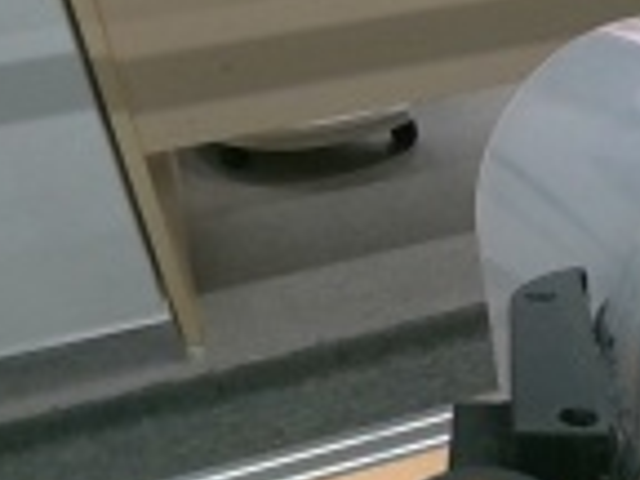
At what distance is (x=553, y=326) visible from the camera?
0.10 metres

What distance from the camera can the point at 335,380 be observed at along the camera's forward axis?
1434mm

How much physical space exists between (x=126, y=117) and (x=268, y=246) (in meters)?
0.48

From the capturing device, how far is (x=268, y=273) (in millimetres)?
1688

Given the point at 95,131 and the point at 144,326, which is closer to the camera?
the point at 95,131

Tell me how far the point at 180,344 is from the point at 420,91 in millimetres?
522

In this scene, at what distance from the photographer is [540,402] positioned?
0.267 feet

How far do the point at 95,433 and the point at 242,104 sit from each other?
1.650 feet

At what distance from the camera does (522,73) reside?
1426 mm

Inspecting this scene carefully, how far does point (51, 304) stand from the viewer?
1448 mm

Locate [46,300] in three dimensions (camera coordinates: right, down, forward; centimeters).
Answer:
(-37.0, 8.7, 144.5)

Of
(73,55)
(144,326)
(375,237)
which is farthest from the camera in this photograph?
(375,237)

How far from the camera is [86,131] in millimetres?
1331

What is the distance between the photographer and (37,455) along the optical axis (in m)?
1.41

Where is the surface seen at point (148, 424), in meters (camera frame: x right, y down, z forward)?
(-0.233, 0.261, 1.418)

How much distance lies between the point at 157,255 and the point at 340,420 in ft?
1.15

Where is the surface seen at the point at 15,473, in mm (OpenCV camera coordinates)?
(-399, 316, 1385)

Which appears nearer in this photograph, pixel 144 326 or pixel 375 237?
pixel 144 326

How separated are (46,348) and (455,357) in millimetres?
587

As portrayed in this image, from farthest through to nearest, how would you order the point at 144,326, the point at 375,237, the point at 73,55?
the point at 375,237 > the point at 144,326 > the point at 73,55

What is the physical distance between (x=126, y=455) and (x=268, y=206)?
637 millimetres

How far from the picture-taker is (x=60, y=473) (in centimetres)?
137.0
